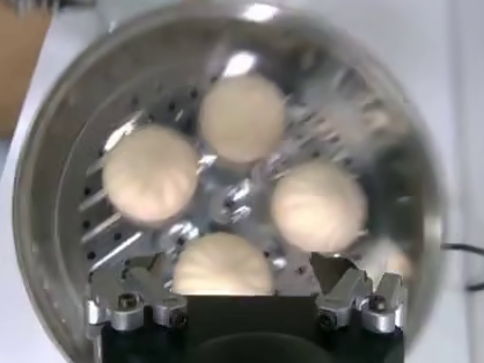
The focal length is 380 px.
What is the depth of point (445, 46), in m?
0.588
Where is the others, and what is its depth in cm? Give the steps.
Position in the image: (243, 117)
Edge pixels: (242, 74), (242, 161)
Apparent size = 161 - 74 = 87 px
True size: about 7.3 cm
Depth = focal length * true size / apparent size = 380 * 7.3 / 87 = 31.9 cm
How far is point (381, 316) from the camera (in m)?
0.143
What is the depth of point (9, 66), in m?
1.149
